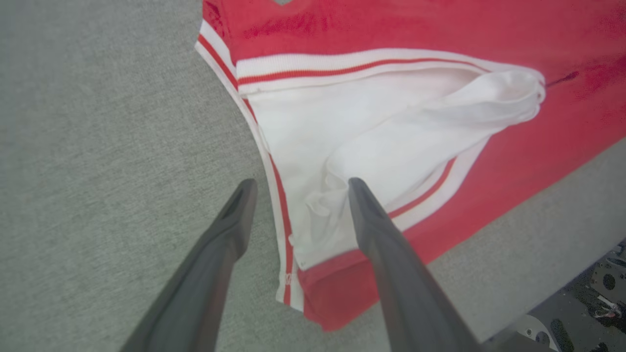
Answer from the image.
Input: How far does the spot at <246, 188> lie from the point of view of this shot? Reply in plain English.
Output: It's about 3.8 inches away.
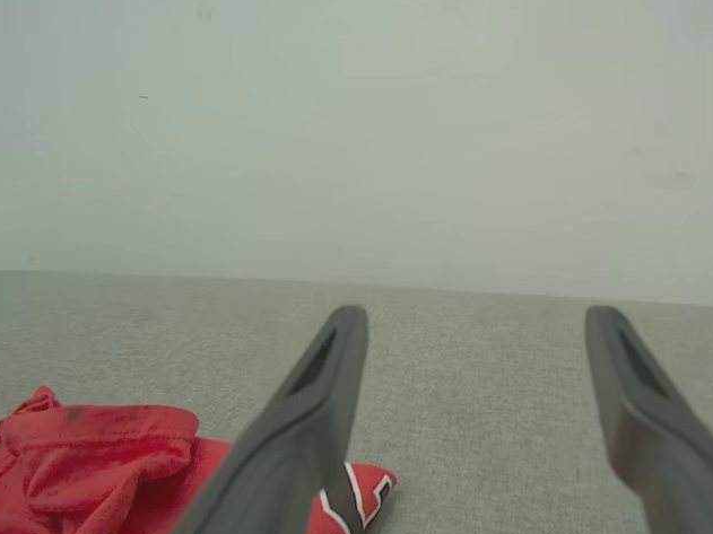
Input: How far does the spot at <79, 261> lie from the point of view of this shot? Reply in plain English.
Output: It's about 35.8 inches away.
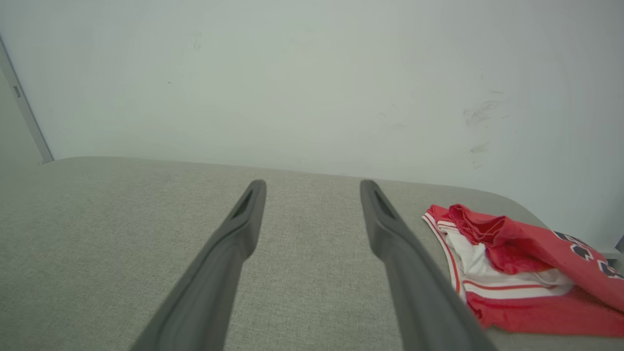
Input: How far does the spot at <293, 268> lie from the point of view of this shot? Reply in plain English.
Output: It's about 10.6 inches away.
